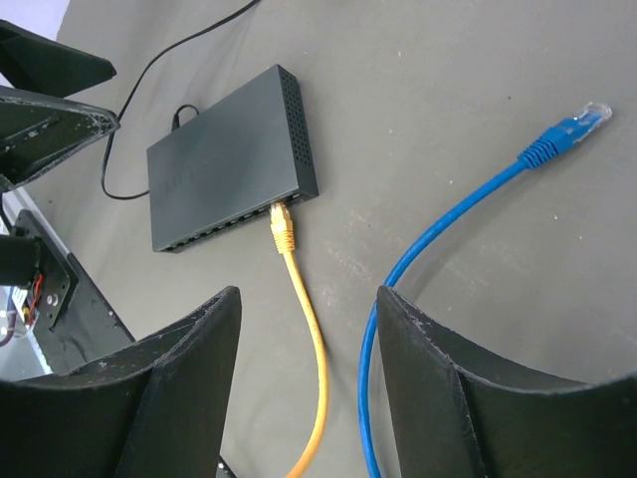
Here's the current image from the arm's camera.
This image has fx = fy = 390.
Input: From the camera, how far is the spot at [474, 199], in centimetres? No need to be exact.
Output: 20 centimetres.
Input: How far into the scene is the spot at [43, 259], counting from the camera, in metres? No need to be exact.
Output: 0.48 metres.
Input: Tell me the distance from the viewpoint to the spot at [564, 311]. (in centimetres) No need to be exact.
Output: 19 centimetres.
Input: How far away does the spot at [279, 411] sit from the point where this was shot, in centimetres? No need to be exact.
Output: 27 centimetres.
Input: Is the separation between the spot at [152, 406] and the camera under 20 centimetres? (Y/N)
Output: Y.
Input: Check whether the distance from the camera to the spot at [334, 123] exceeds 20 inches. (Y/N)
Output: N.
